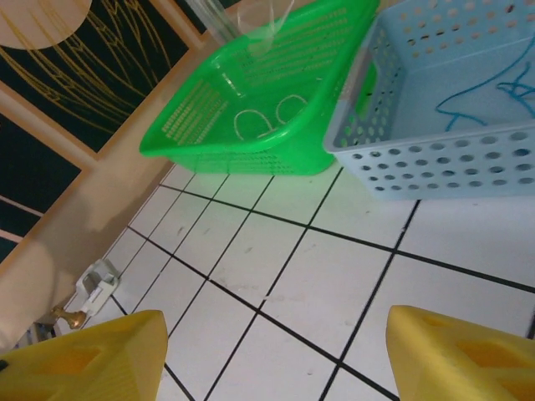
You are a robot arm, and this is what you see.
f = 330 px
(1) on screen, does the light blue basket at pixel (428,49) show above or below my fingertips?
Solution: The light blue basket at pixel (428,49) appears above the fingertips in the photo.
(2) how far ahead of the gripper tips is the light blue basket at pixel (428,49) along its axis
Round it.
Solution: The gripper's remaining advance to be level with the light blue basket is 0.34 m.
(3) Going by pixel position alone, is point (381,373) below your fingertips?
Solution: Yes.
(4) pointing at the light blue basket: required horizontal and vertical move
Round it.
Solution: For the TCP to aim directly at the light blue basket, the required in-plane correction is 0.18 m right and 0.06 m up.
